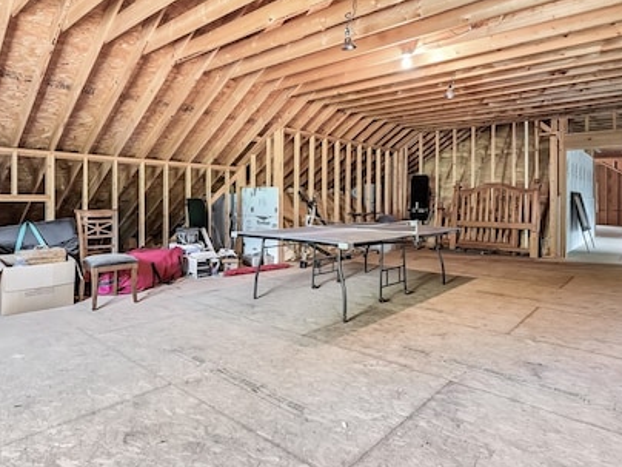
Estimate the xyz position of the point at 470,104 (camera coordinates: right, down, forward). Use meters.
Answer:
(2.80, -2.31, 7.39)

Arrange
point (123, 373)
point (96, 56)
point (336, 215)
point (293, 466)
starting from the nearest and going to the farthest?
1. point (293, 466)
2. point (123, 373)
3. point (96, 56)
4. point (336, 215)

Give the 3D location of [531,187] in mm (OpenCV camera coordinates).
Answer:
(4505, -985, 8769)

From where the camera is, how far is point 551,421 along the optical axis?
2.24m

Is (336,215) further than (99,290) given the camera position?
Yes

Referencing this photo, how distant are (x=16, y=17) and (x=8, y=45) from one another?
12.4 inches

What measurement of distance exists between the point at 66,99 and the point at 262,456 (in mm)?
4594

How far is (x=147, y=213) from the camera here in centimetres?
740

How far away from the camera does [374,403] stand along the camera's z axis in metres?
2.38

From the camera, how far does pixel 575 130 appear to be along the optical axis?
9.01 meters

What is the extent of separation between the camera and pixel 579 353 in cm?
318

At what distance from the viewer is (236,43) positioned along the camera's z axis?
4984 millimetres

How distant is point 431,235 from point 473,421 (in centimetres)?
267

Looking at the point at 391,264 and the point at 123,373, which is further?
the point at 391,264

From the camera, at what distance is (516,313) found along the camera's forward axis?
13.9 ft

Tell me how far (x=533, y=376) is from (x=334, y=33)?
12.1 feet

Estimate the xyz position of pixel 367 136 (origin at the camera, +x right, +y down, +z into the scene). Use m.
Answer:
(1.21, -2.13, 9.06)

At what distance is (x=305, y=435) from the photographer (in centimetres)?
206

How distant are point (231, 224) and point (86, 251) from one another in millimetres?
2768

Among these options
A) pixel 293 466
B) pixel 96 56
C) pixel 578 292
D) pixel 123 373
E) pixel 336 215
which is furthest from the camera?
pixel 336 215

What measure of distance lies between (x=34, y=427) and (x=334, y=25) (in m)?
4.07

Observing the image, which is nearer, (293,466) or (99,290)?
(293,466)

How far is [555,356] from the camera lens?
3.11m
